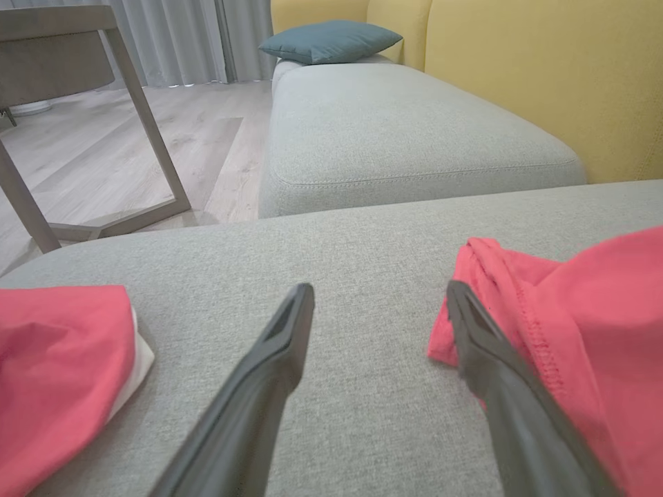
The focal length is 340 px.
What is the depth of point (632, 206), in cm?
32.9
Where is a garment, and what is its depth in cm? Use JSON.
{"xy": [36, 346], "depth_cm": 15.5}
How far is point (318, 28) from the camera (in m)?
1.48
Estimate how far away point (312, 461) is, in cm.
14.3
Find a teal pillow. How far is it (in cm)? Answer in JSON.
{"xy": [333, 42], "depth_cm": 137.5}
